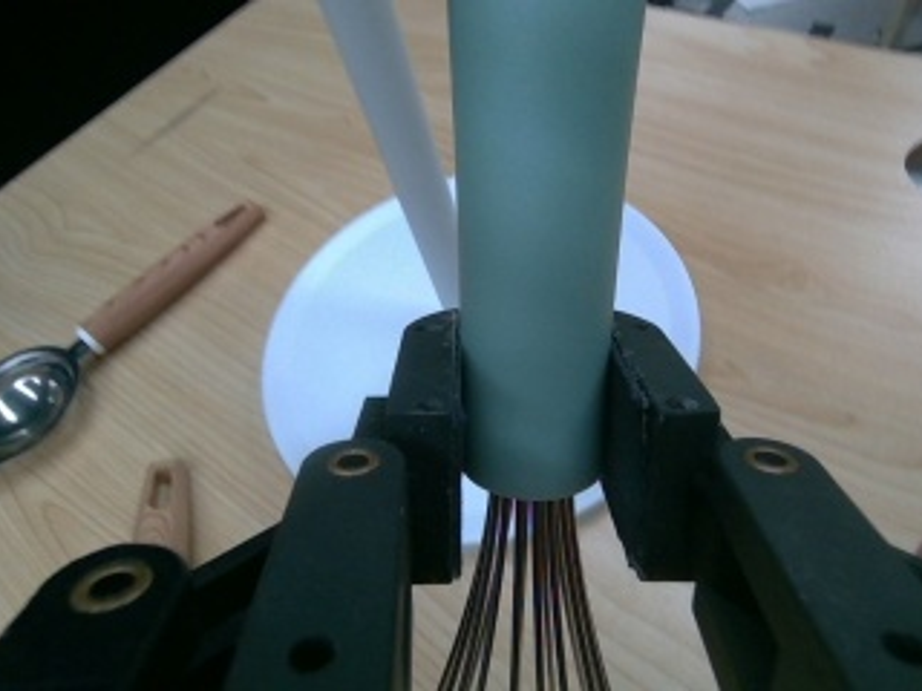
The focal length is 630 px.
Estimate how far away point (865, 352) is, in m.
0.27
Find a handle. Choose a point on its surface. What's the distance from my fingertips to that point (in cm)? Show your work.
Where the fingertips would meet: pixel (540, 381), depth ≈ 11.2 cm
Handle: pixel (131, 309), depth ≈ 34.1 cm
Ahead = object depth - fingertip depth = 34.1 - 11.2 = 22.9 cm
Right of the fingertips ≈ -20.6 cm
Down from the fingertips ≈ -2.6 cm
Straight-line distance = √(ahead² + right² + down²) = √(22.9² + (-20.6)² + (-2.6)²) = 30.9 cm
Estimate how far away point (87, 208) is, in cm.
42.2
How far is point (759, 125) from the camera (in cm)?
35.3
